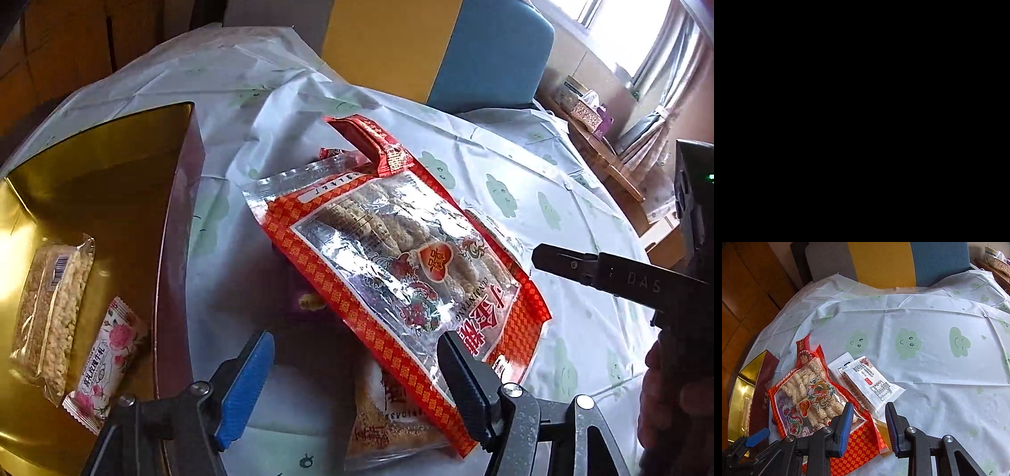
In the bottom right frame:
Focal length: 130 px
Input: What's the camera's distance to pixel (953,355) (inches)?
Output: 6.8 in.
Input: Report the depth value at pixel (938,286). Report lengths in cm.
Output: 55.7 cm.
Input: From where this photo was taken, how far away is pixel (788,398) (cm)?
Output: 17.4 cm.
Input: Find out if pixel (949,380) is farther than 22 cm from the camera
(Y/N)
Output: N.
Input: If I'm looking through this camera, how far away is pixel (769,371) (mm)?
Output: 251 mm.
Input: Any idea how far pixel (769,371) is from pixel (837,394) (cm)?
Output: 22.5 cm.
